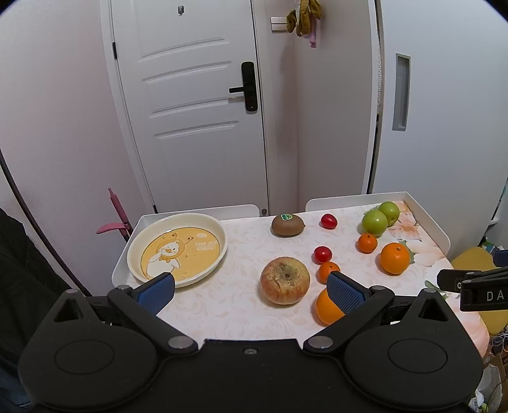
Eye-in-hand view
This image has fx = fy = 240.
**Question:** A point one quarter of the way from the kiwi at (284, 225) toward the small orange fruit at (394, 258) lies on which side of the kiwi at (284, 225), left or right?
**Answer:** right

**Question:** If the arm swaps the places of the small orange fruit at (394, 258) and the kiwi at (284, 225), which way does the kiwi at (284, 225) travel in the image, right or left?
**Answer:** right

